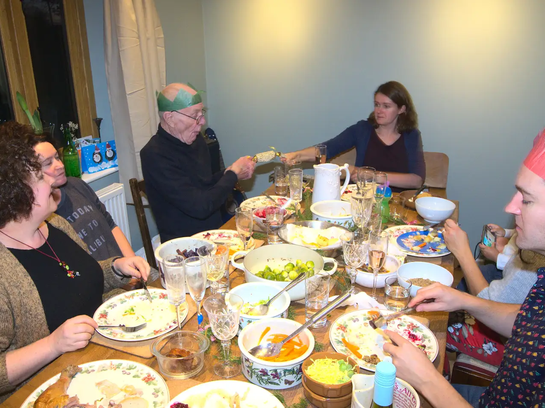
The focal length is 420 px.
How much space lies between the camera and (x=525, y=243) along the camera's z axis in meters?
1.16

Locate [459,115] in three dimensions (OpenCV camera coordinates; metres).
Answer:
(1.61, -0.77, 3.71)

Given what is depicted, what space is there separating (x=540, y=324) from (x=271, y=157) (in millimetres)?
1948

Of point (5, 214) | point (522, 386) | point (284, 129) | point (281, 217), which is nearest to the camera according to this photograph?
point (522, 386)

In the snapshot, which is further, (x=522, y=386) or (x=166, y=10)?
(x=166, y=10)

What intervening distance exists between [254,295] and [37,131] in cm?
134

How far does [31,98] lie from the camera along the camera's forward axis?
2.80 metres

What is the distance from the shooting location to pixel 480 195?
3.88 metres

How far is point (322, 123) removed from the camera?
4100 millimetres

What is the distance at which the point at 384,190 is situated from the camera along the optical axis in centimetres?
234

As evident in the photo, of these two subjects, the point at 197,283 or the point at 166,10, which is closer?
the point at 197,283

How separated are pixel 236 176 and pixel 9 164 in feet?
4.69

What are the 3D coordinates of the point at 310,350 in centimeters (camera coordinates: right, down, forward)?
(10, 38, 109)

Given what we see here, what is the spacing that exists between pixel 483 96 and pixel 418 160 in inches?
36.4

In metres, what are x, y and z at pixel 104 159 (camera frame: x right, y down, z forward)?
(-1.30, -0.34, 3.18)

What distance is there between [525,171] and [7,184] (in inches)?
60.5

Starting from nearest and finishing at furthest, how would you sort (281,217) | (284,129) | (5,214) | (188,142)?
(5,214)
(281,217)
(188,142)
(284,129)

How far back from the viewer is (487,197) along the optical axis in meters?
3.87

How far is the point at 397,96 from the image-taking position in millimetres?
3217

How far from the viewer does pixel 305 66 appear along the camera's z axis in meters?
3.99

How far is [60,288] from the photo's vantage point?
1461 mm

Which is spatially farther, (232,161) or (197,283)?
(232,161)

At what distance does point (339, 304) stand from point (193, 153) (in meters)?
1.62
